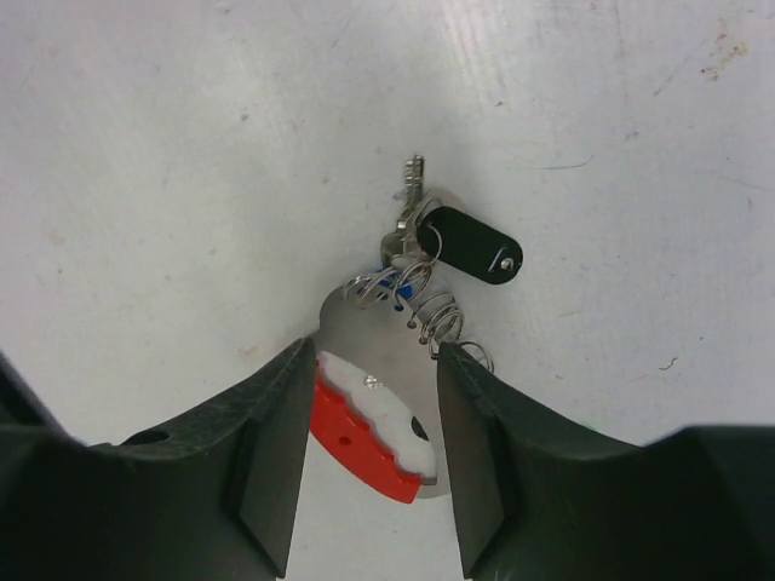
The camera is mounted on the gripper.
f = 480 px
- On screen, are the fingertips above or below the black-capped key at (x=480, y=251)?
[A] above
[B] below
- B
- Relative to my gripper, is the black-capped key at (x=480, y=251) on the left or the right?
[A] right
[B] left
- A
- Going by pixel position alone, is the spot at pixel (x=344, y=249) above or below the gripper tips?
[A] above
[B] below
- A
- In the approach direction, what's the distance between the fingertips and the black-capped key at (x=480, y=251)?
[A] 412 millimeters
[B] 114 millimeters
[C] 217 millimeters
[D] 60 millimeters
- D
